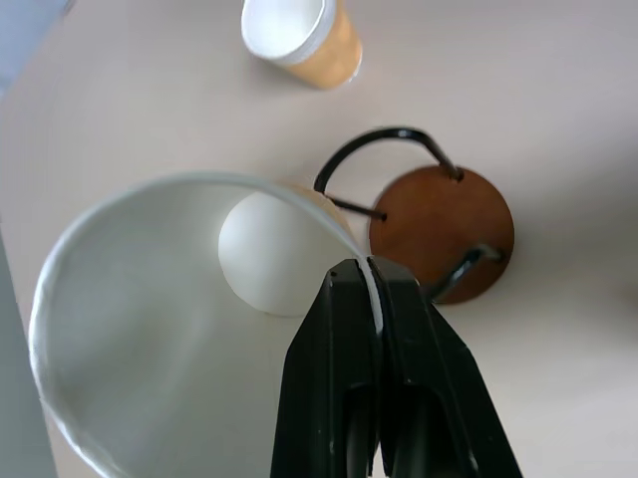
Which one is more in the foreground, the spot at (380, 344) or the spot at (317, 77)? The spot at (380, 344)
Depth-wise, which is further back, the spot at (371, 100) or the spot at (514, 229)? The spot at (371, 100)
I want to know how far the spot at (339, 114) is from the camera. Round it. Roughly 14 inches
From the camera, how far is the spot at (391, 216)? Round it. Roughly 12 inches
